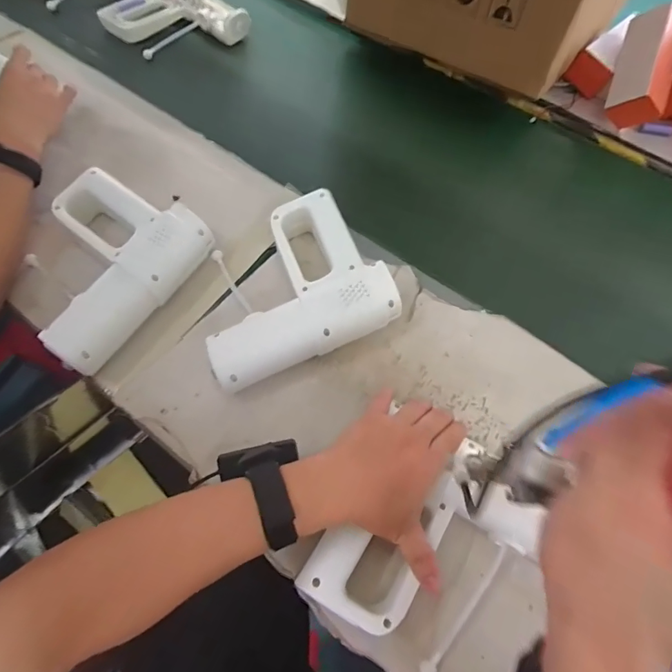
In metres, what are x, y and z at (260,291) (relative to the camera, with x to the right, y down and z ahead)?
(-0.094, -0.058, 0.544)

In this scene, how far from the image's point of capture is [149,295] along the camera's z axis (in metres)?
0.49

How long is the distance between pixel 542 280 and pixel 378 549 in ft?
2.09

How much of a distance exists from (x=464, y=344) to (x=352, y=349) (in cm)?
13.3

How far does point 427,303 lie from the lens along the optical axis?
1.754 ft

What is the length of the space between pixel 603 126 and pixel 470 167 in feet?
0.72

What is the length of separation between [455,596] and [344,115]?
71.5 centimetres

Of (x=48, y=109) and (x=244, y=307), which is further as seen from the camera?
(x=48, y=109)

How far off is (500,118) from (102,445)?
1.17 meters

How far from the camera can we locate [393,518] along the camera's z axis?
370 millimetres

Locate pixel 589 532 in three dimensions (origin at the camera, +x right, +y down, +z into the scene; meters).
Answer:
(0.092, 0.070, 0.166)

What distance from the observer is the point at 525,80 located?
642 millimetres

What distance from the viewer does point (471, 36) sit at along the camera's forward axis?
636 millimetres

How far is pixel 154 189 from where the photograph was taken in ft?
1.97

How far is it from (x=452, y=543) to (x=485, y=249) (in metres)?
0.60

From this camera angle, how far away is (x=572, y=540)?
0.557ft

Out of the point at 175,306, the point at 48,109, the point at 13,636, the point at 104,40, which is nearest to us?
the point at 13,636

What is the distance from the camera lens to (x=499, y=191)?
2.717 feet

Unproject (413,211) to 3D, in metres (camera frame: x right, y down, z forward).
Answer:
(0.153, -0.246, 0.846)

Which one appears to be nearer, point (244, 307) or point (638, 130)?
point (244, 307)

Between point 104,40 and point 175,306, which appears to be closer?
point 175,306

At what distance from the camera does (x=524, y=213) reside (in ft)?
2.72

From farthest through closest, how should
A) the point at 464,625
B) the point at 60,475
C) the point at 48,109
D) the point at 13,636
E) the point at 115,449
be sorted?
the point at 115,449, the point at 60,475, the point at 48,109, the point at 464,625, the point at 13,636
